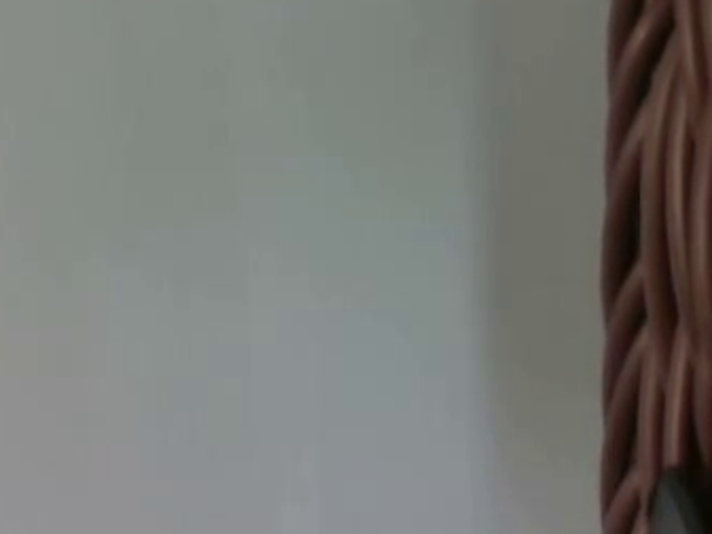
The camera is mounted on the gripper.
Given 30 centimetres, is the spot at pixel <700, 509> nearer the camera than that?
Yes.

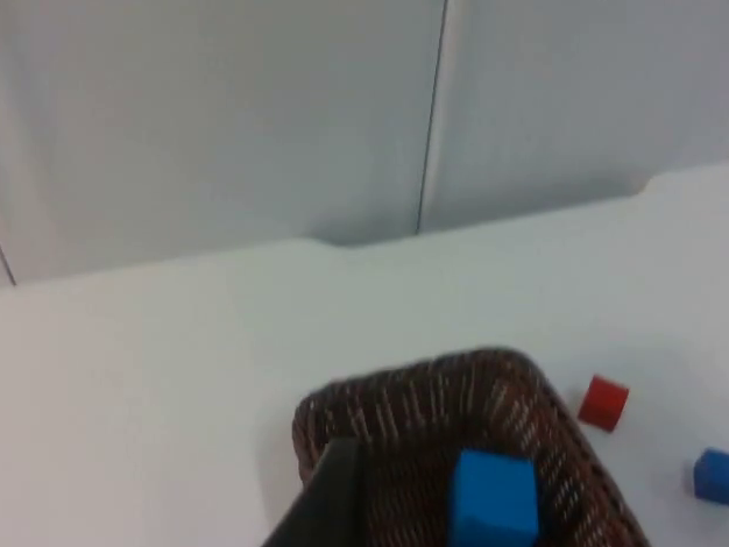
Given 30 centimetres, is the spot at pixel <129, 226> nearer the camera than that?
No.

